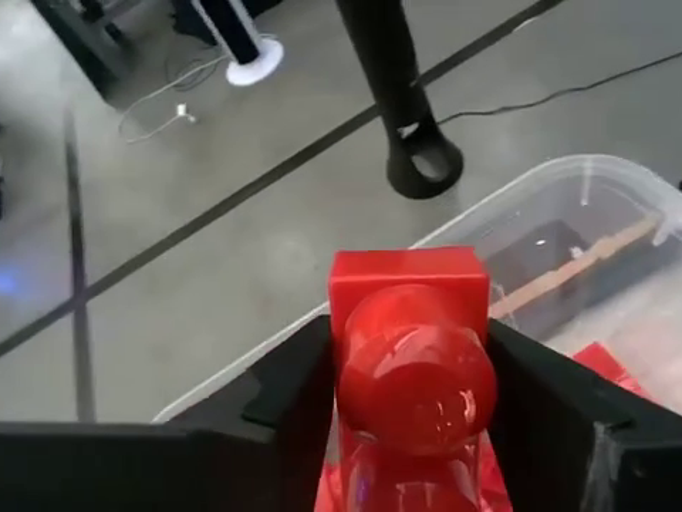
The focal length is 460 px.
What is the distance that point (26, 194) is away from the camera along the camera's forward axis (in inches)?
94.08

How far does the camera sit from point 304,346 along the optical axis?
87 mm

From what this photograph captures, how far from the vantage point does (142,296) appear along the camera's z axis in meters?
1.694

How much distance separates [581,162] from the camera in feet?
0.624

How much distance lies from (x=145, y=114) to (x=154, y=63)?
1.391ft

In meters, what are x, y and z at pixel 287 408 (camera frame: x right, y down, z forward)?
(-0.007, 0.021, 0.064)

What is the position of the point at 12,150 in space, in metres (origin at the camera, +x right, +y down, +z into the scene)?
(-1.918, -0.617, 2.699)

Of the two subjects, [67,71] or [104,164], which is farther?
[67,71]

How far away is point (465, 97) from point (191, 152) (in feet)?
3.857

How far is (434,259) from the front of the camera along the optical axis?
96mm

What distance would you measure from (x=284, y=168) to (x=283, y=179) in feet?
0.191

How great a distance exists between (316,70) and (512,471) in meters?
2.070

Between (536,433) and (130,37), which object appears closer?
(536,433)

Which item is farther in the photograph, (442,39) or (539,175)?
(442,39)

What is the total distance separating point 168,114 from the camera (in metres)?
2.248

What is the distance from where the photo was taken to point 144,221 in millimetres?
1913

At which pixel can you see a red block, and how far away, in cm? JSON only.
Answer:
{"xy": [405, 354], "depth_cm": 7.6}

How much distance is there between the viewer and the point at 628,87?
4.372ft
